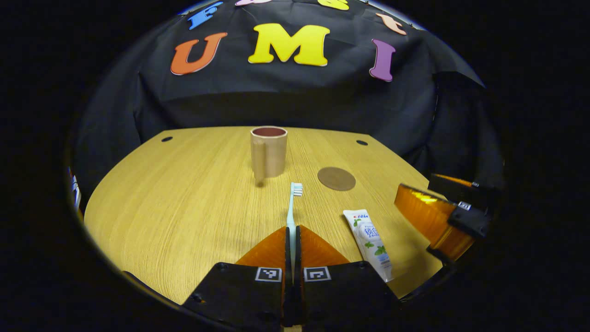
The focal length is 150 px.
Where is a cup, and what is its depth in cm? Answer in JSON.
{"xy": [269, 151], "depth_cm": 28.5}
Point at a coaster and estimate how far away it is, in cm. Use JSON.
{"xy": [336, 178], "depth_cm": 33.5}
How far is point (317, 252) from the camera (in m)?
0.09
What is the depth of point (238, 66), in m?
0.44
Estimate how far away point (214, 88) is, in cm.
47.5
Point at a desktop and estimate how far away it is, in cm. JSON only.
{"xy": [184, 221], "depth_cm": 18.3}
